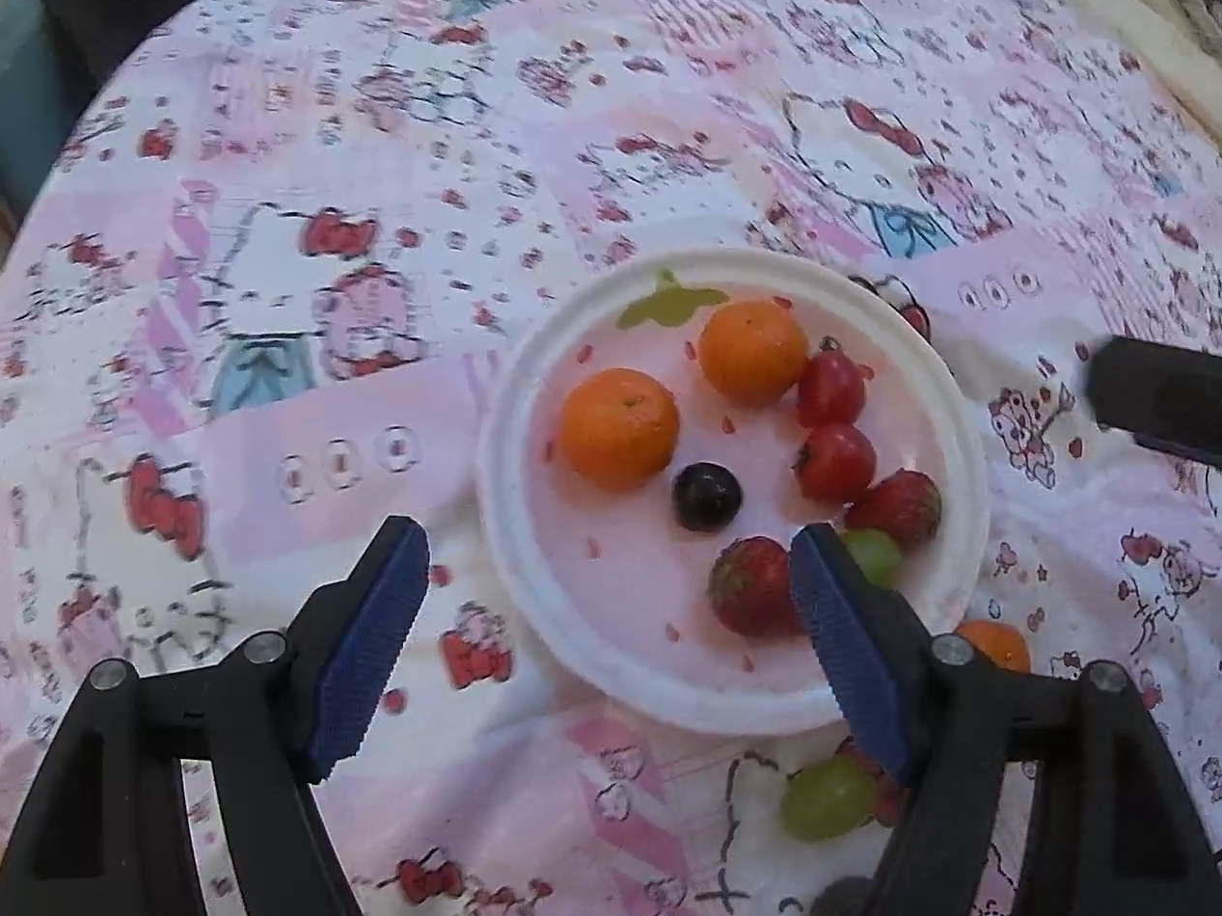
The z-distance from the camera to the orange at pixel column 621, row 414 is 0.205 m.
In camera coordinates, the strawberry at pixel column 900, row 505 has a depth of 0.198 m.
The green grape at pixel column 830, row 797 is at a depth of 0.145 m.
Width-wise, the orange at pixel column 621, row 414 comes in at 0.043 m.
